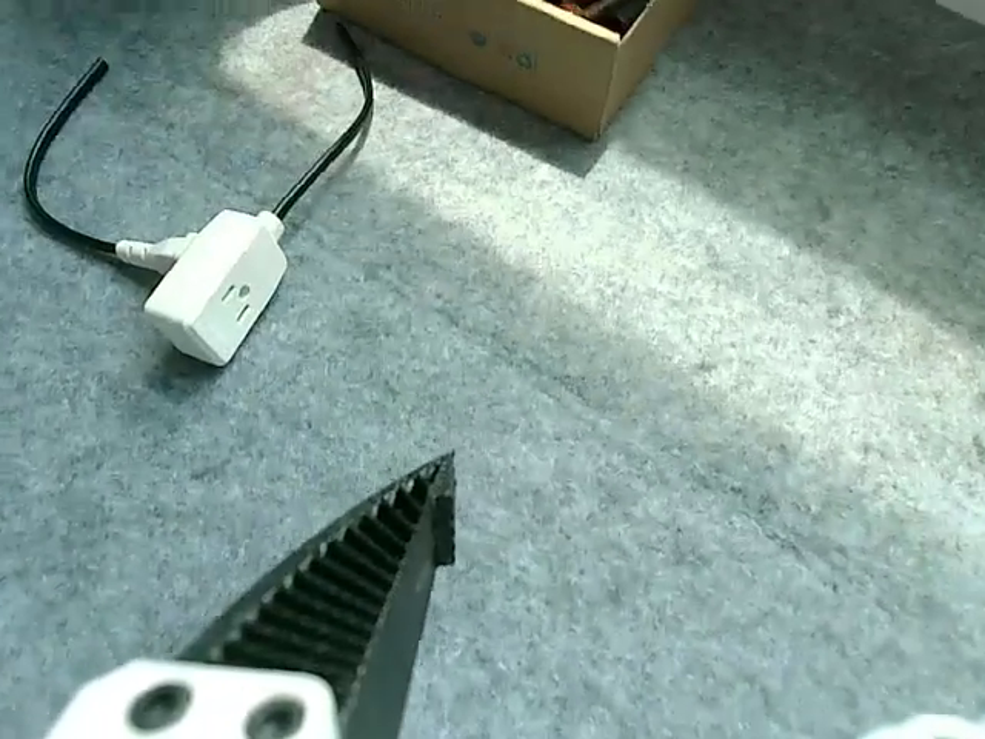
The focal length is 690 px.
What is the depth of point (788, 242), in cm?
27.8
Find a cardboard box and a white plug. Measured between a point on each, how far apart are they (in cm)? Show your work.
Cardboard box: pixel (528, 53), depth ≈ 27.6 cm
White plug: pixel (210, 299), depth ≈ 22.2 cm
Difference in the image plane ≈ 14.7 cm
Depth difference = 27.6 - 22.2 = 5.4 cm
Total distance = √(difference in the image plane² + depth difference²) = √(14.7² + 5.4²) = 15.7 cm
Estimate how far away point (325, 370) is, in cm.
24.4
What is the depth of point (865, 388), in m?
0.253
